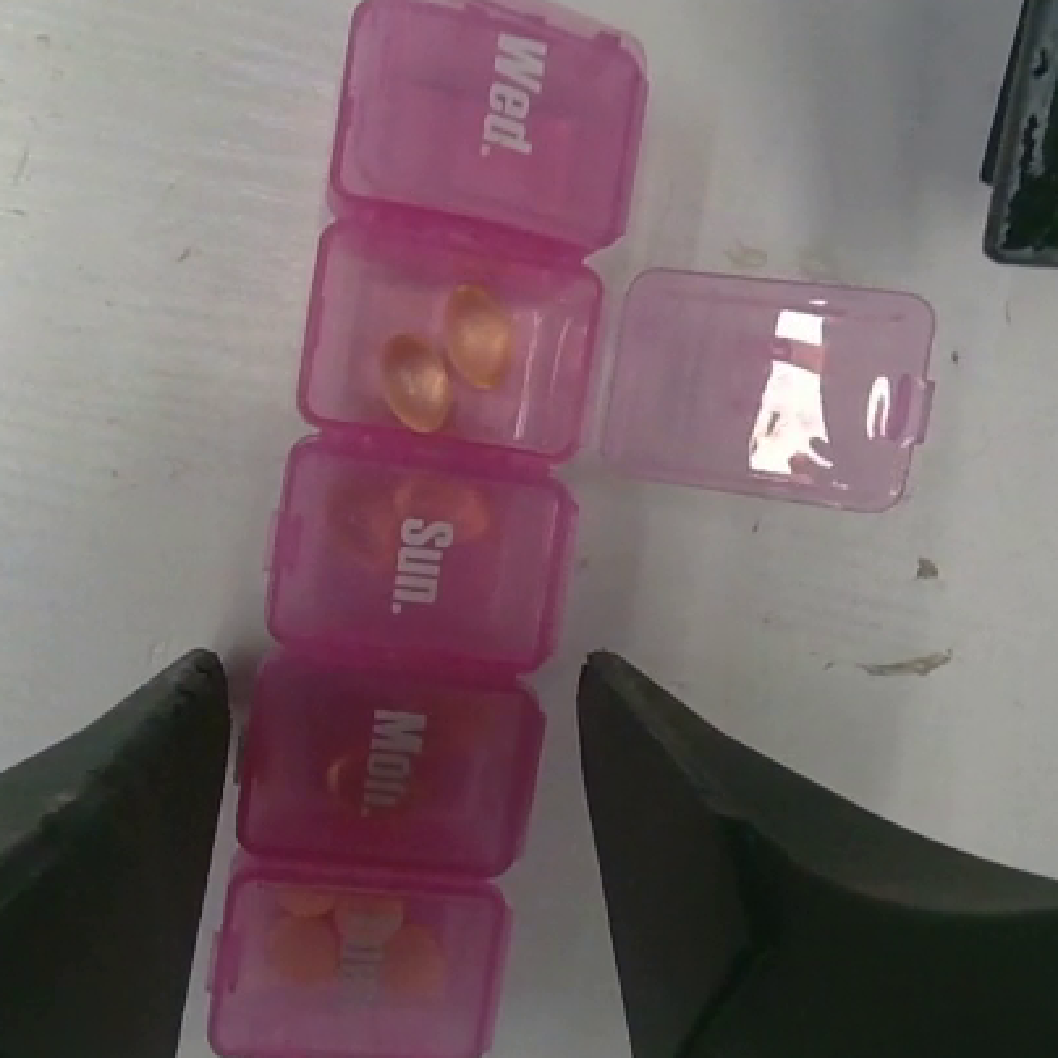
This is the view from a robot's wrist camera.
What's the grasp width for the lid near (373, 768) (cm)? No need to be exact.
My estimate is 3 centimeters.

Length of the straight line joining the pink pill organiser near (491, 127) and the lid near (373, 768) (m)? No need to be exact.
That's roughly 0.08 meters.

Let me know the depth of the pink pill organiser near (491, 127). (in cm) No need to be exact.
It's roughly 13 centimeters from the lens.

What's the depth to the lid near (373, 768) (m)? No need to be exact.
It's about 0.14 meters away.

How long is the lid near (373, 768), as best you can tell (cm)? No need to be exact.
I make the lid near (373, 768) about 4 centimeters.

